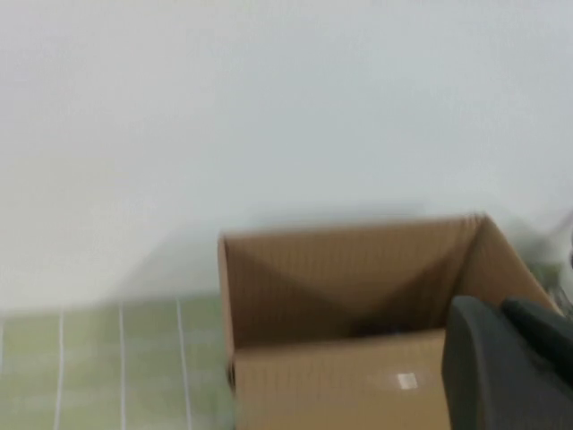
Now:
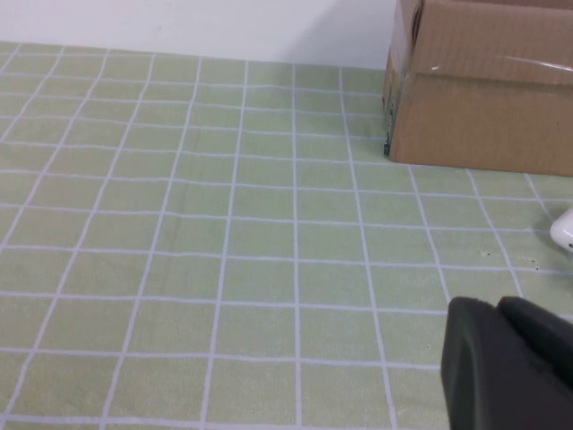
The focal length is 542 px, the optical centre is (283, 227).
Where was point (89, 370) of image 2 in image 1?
out of view
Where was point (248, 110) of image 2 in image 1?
[65, 404]
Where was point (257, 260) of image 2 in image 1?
out of view
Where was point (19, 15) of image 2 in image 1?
out of view
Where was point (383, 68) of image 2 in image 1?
hidden
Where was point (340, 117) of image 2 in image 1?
[181, 388]
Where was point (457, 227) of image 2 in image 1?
out of view
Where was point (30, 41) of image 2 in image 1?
out of view
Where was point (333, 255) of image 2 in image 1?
out of view
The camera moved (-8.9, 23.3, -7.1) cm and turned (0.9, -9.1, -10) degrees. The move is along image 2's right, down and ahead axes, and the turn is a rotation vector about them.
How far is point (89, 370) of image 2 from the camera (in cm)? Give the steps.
In image 1: out of view, so can't triangulate
Depth by eye ≈ 30.4 cm
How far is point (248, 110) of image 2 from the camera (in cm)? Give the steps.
In image 1: (65, 404)
Lens distortion: small
Without the rotation = (65, 404) rotated by (-0.9, 9.1, 10) degrees = (132, 372)
Shift in y = 372 - 110 = 262 px
Pixels from centre = 372 - 227 = 145 px
Depth = (focal length × move down - pixels from centre × move ahead) / shift = (542 × 23.3 - 145 × (-7.1)) / 262 = (12628.6 - (-1029.5)) / 262 = 13658.1 / 262 = 52.1 cm
